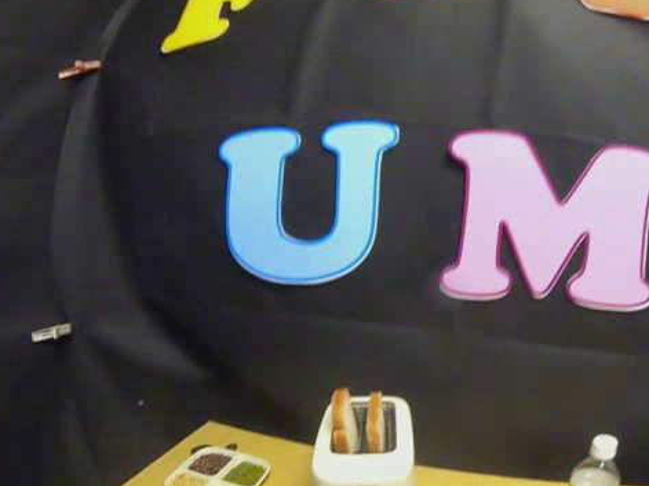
Seen from the camera, the small divided tray located at (x=218, y=478) lies at a depth of 60.7 cm.
The range from the camera to the white toaster located at (x=365, y=478) is 42.1 cm.
A string stretched from the white toaster located at (x=365, y=478) to pixel (x=593, y=205) would measure 52.9 cm.
Taking depth into account, pixel (x=605, y=441) and the small divided tray located at (x=218, y=478) are 56.6 cm apart.
